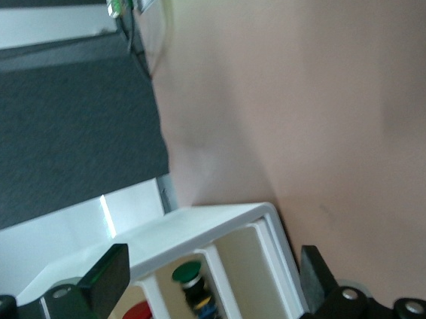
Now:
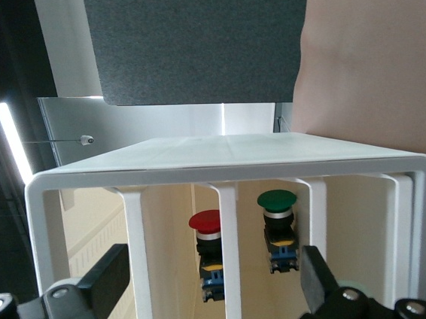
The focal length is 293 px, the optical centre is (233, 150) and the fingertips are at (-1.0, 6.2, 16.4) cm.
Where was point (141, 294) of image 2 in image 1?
out of view
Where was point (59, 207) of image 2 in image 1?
out of view
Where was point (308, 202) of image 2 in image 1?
[208, 263]
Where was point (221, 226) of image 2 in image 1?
[153, 310]
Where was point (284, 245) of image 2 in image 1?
[204, 304]
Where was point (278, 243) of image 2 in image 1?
[200, 304]
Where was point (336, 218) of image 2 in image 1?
[233, 266]
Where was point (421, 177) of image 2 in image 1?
[268, 217]
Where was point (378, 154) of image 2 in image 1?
[240, 212]
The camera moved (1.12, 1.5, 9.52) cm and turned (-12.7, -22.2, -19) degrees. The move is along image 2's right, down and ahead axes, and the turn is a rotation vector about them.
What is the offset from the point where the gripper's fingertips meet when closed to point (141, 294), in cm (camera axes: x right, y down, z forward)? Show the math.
Same point in image 1: out of view, so can't triangulate
Depth ~ 20.9 cm
Right of the camera = (x - centre x) * depth / focal length = (141 - 233) * 20.9 / 293 = -6.6 cm
Down from the camera = (y - centre y) * depth / focal length = (294 - 150) * 20.9 / 293 = 10.3 cm
Offset = (right, down, depth) - fingertips = (-6.6, 10.3, 20.9) - (-1.0, 6.2, 16.4) = (-5.6, 4.1, 4.5) cm
Is that point where the fingertips would close? no
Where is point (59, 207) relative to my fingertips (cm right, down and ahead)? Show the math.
Same point in image 1: out of view, so can't triangulate
Depth ~ 21.4 cm
Right of the camera = (x - centre x) * depth / focal length = (59 - 233) * 21.4 / 293 = -12.7 cm
Down from the camera = (y - centre y) * depth / focal length = (207 - 150) * 21.4 / 293 = 4.2 cm
Offset = (right, down, depth) - fingertips = (-12.7, 4.2, 21.4) - (-1.0, 6.2, 16.4) = (-11.7, -2.0, 5.0) cm
Is that point where the fingertips would close? no
